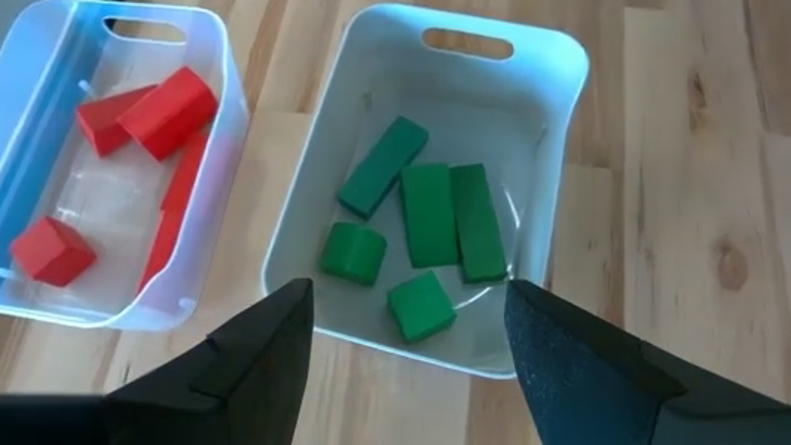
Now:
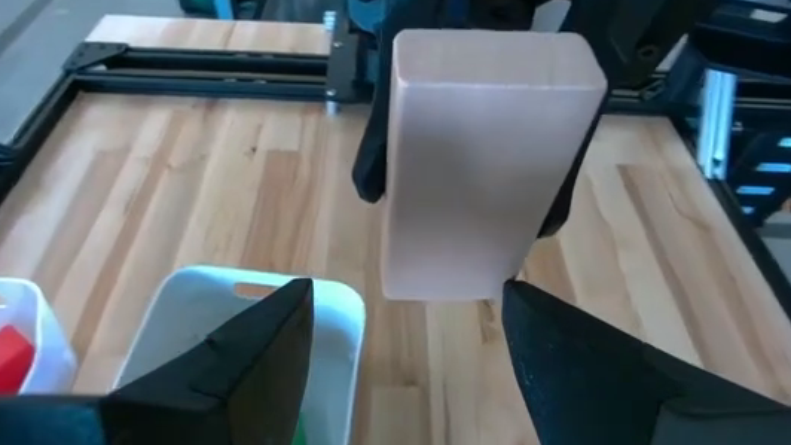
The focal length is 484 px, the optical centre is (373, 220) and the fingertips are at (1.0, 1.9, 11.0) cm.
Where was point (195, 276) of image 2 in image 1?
[382, 16]
